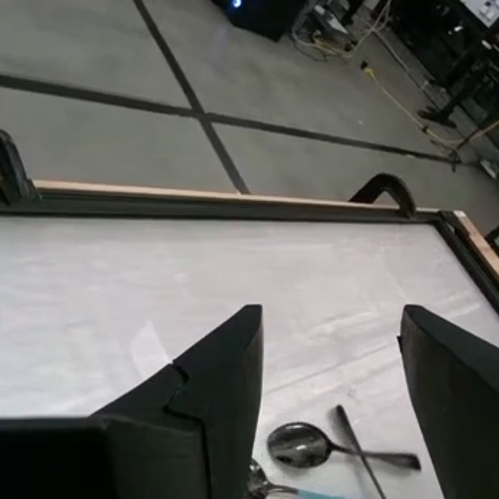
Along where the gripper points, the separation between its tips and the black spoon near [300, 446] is 0.214m.
